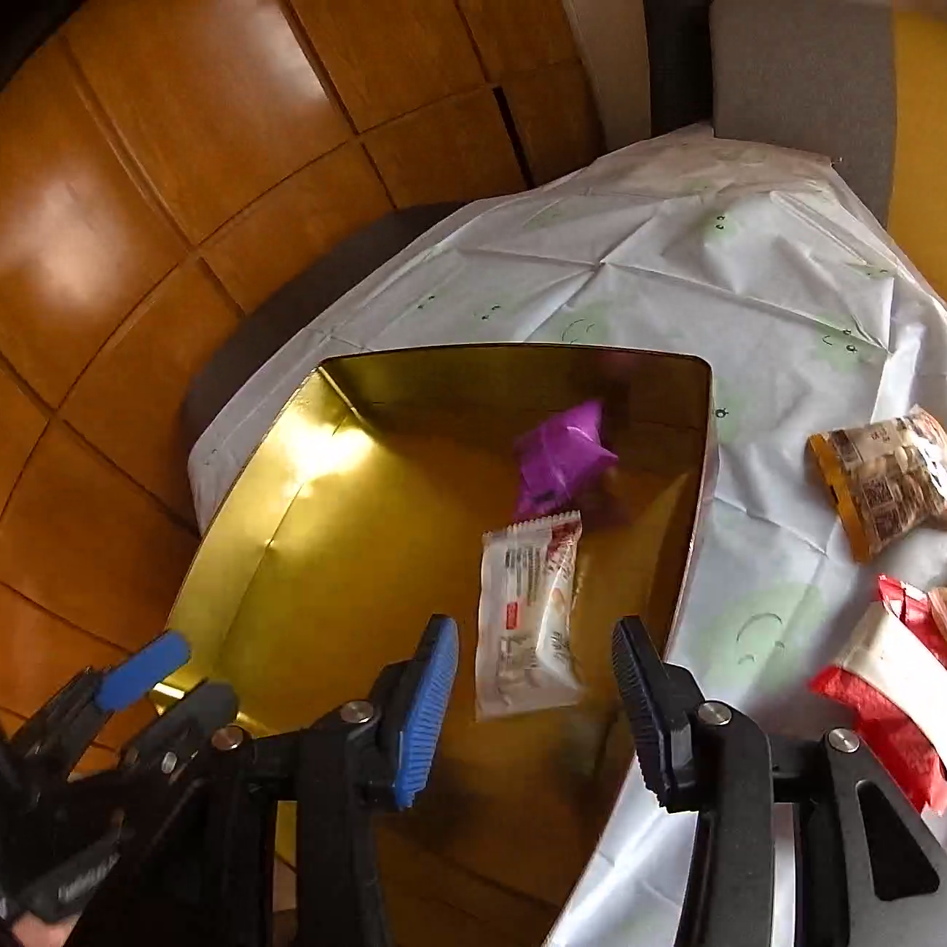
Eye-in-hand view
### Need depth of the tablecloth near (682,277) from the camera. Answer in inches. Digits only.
12.0

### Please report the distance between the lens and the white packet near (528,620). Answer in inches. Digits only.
6.9

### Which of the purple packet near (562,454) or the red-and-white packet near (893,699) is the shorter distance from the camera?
red-and-white packet

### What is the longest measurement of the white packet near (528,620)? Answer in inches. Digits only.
3.1

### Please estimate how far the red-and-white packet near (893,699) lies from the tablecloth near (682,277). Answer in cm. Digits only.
31.6

